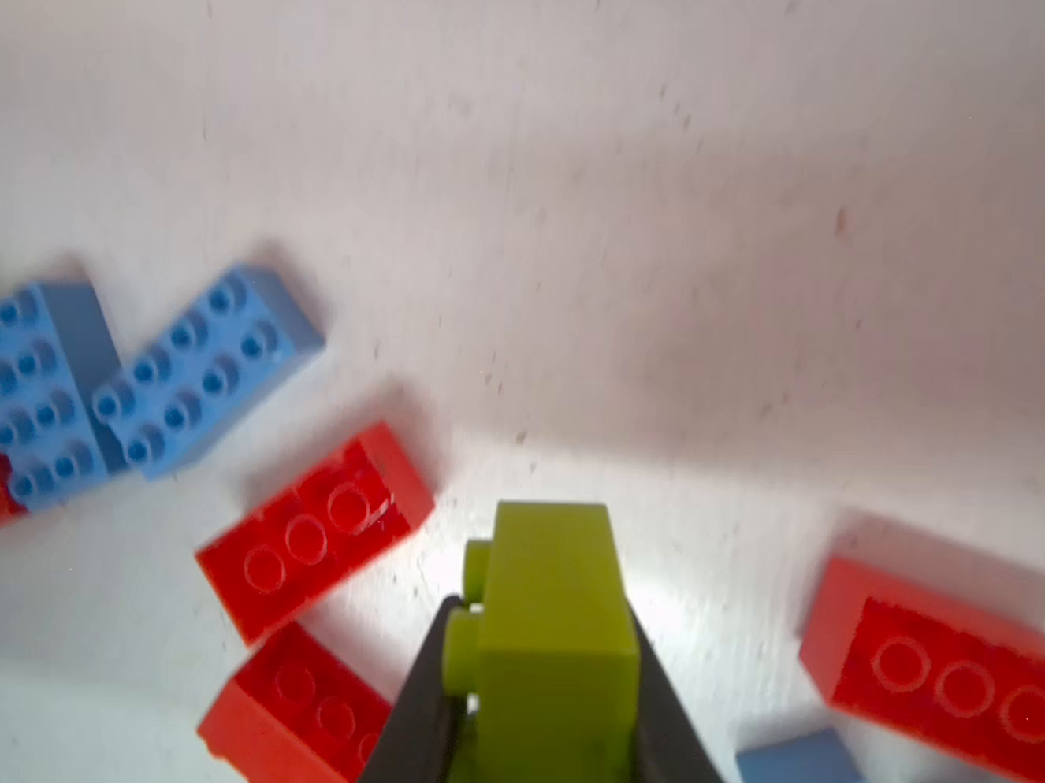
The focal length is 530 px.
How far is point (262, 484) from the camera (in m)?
0.181
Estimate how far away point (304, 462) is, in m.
0.179
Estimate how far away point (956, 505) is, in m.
0.154
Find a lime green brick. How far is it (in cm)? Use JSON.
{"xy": [541, 651], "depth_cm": 6.3}
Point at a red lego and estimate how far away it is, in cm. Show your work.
Pixel: (358, 503)
Endpoints: (221, 602), (411, 465)
Size in pixels = √((411 − 221)² + (602 − 465)²) = 234 px
Actual size ≈ 6.7 cm
Depth = focal length × actual size ÷ size in pixels = 530 × 6.7 ÷ 234 = 15.2 cm
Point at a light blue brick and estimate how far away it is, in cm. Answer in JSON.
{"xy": [242, 335], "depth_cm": 15.6}
